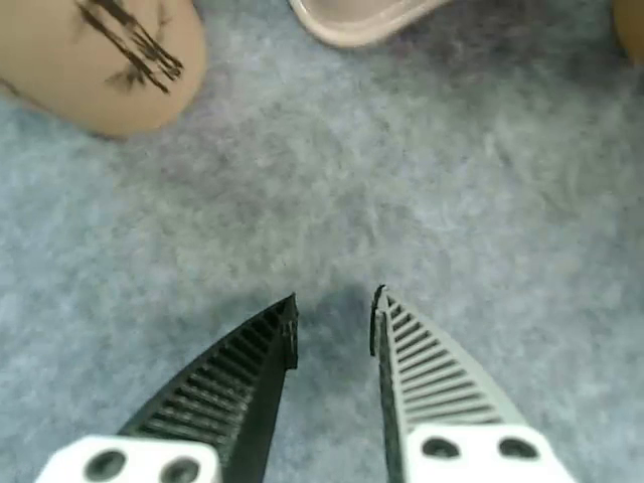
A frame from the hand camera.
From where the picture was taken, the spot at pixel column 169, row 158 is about 14 cm away.
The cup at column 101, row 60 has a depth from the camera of 10 cm.
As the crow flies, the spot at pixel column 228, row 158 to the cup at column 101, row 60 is 5 cm.
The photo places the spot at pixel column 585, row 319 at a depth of 12 cm.
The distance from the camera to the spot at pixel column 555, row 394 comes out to 12 cm.
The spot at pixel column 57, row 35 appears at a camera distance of 9 cm.
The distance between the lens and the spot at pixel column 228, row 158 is 14 cm.
